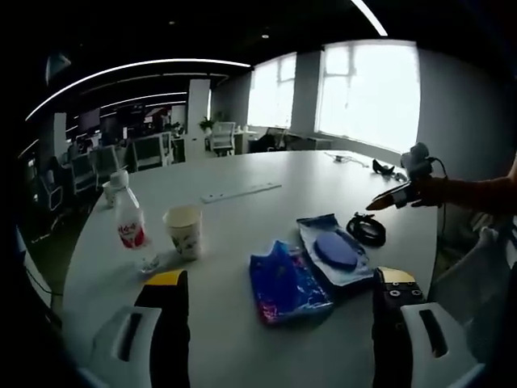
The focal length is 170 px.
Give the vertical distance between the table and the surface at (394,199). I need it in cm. 11.4cm
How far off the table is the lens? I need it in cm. 22.7cm
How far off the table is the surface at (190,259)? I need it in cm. 0.0cm
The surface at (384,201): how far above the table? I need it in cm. 10.1cm
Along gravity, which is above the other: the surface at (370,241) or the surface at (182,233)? The surface at (182,233)
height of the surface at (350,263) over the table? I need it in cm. 1.5cm
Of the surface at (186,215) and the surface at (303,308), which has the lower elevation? The surface at (303,308)
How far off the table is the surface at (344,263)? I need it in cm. 1.6cm
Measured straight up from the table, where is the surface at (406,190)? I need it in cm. 13.9cm
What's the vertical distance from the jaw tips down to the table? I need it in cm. 12.8cm
